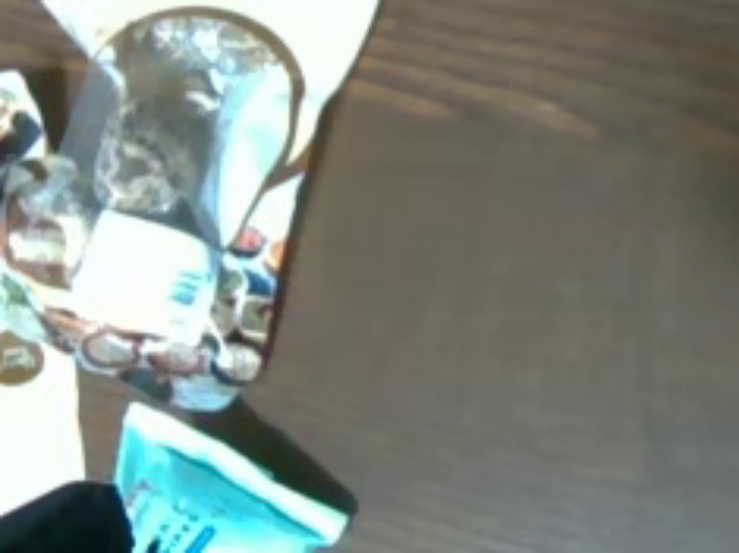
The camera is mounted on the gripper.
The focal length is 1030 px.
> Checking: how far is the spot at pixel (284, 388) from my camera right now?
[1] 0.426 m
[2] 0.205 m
[1] 0.426 m
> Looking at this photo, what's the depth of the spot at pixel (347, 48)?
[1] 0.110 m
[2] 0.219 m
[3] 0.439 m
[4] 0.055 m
[3] 0.439 m
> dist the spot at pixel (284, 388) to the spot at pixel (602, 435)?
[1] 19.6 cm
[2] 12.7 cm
[2] 12.7 cm
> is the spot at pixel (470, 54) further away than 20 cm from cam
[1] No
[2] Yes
[2] Yes
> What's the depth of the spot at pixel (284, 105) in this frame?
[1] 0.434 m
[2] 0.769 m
[1] 0.434 m
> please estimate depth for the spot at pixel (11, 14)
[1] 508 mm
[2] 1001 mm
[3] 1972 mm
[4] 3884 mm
[1] 508 mm
